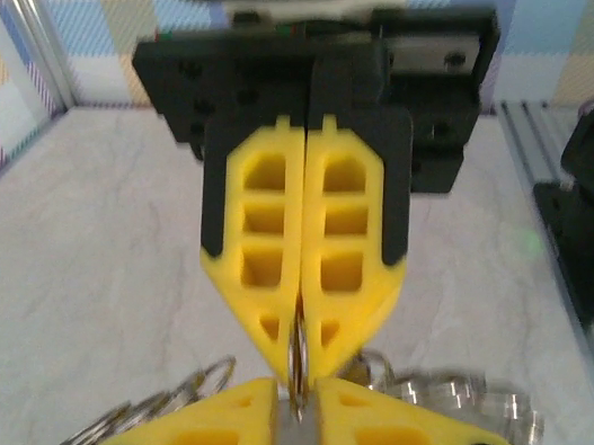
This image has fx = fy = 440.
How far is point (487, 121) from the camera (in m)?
0.654
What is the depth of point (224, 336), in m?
0.413
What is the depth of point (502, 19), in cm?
61.3
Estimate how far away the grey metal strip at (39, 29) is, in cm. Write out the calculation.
Real size ≈ 4.6 cm
Opposite edges: (23, 37), (50, 25)
Apparent size = sqrt((50 - 23)^2 + (37 - 25)^2) = 30 px
Distance = focal length * real size / apparent size = 440 * 4.6 / 30 = 67.5 cm
